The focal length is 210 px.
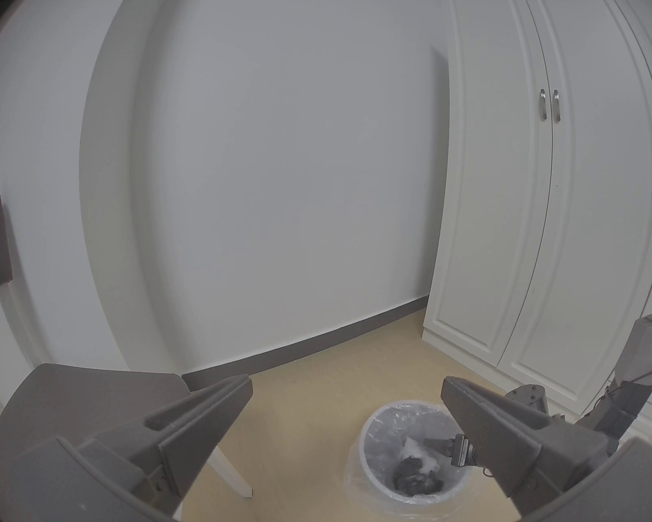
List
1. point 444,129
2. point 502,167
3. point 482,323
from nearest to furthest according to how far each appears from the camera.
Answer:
1. point 502,167
2. point 482,323
3. point 444,129

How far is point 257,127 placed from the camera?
56.6 cm

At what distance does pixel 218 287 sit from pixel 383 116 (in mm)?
906

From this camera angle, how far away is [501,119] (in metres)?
0.493

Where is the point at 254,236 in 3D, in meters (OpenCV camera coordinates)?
(-0.227, -0.079, 0.655)

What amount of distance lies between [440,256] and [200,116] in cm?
98.8

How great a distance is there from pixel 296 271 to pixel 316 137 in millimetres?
475

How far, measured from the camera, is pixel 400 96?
0.772 m

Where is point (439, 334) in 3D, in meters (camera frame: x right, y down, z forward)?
(0.530, 0.342, 0.855)

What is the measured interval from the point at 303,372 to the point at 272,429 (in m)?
0.277

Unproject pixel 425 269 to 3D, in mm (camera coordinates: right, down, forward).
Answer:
(598, 44, 1175)

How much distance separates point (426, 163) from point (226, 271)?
103.8 centimetres

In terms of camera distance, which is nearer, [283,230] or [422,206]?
[283,230]

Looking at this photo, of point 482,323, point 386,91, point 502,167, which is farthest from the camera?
point 386,91

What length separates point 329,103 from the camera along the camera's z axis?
25.39 inches

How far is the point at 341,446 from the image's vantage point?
478 millimetres

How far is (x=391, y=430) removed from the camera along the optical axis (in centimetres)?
36.6

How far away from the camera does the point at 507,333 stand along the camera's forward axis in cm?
57.8

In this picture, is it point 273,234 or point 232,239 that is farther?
point 273,234

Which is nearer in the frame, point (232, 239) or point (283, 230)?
point (232, 239)

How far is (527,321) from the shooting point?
51.0 centimetres

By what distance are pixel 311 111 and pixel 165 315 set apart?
80.5 cm

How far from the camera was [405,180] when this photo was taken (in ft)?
3.012
